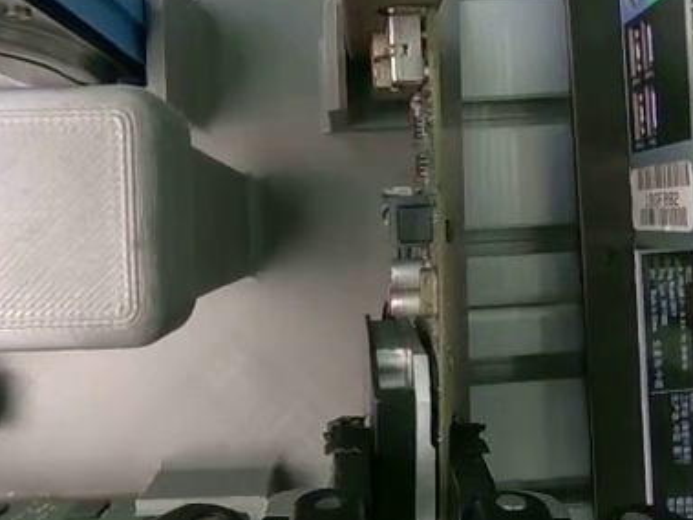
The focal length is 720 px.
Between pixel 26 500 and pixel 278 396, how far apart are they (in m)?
0.080

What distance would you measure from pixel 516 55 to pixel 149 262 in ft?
0.552

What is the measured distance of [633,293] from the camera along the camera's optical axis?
0.204 meters

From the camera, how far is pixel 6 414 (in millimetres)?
220

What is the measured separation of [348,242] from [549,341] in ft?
0.226

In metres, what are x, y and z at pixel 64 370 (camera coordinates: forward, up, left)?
(0.219, -0.033, 0.084)

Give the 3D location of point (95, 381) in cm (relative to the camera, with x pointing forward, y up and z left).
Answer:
(22.0, -3.6, 7.5)

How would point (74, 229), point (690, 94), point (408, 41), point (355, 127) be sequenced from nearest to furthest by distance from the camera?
point (74, 229)
point (408, 41)
point (690, 94)
point (355, 127)

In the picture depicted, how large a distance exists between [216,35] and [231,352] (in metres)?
0.095

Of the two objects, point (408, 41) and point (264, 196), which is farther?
point (264, 196)

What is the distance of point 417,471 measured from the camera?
139mm

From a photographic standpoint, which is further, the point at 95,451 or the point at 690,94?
the point at 95,451

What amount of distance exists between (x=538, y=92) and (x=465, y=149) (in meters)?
0.028

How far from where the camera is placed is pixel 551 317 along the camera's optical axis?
220 millimetres

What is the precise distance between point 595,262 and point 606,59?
0.189 ft

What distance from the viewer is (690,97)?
0.163 meters

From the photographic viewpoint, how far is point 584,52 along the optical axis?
0.653 ft

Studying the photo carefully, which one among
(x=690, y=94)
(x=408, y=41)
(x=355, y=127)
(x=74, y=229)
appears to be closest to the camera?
(x=74, y=229)

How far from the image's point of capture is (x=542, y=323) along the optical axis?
220mm

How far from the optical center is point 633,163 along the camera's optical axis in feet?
0.647

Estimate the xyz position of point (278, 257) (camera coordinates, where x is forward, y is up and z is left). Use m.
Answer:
(0.219, 0.001, 0.020)

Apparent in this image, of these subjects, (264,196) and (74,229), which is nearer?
(74,229)

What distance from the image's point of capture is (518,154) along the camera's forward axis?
21.8 cm
